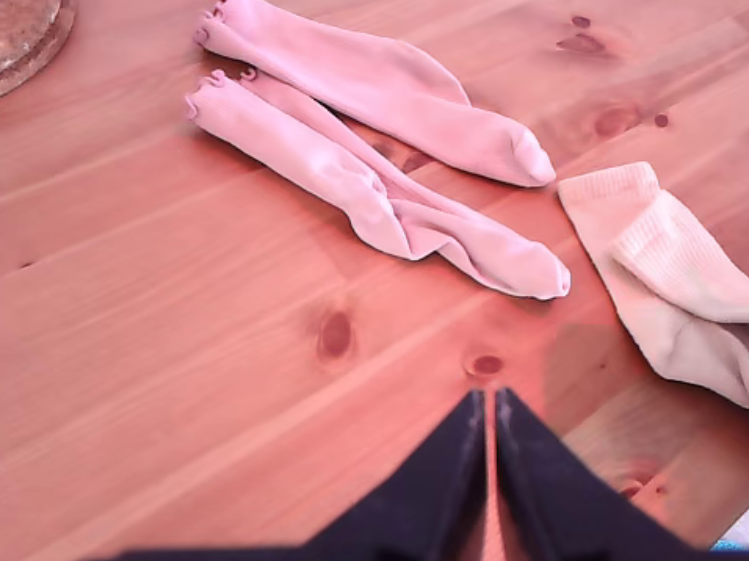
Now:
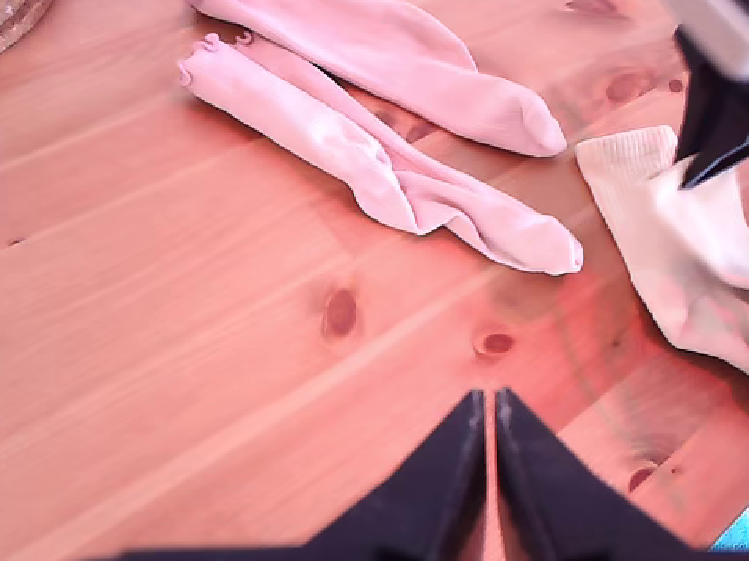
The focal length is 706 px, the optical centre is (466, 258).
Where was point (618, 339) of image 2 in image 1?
[603, 361]
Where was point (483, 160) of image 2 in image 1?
[475, 190]
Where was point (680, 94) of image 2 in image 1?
[666, 129]
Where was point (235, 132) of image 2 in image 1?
[238, 162]
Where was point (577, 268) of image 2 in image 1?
[564, 293]
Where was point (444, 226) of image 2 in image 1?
[436, 252]
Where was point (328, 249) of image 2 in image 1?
[325, 274]
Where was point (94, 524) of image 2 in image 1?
[94, 535]
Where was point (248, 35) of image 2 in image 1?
[252, 71]
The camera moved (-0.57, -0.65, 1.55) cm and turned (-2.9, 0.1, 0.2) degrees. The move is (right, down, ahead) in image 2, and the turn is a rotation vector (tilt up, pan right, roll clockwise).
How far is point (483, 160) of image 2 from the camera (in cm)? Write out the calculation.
Match in image 1: (475, 190)
Lens distortion: small
Without the rotation = (475, 190) rotated by (2.9, -0.1, -0.2) degrees = (474, 154)
Parallax in x = 474 - 483 = -9 px, too small to triangulate
Estimated depth ~ 43.5 cm
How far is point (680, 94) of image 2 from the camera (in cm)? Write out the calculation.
Match in image 1: (666, 129)
Lens distortion: small
Without the rotation = (666, 129) rotated by (2.9, -0.1, -0.2) degrees = (666, 91)
Parallax in x = 666 - 680 = -14 px
Pixels from centre = 666 - 466 = 200 px
Depth = (focal length * move right - pixels from centre * move ahead) / parallax = (706 * (-0.57) - 200 * 1.55) / (-14) = (-402.42 - 310) / (-14) = -712.42 / (-14) = 50.9 cm
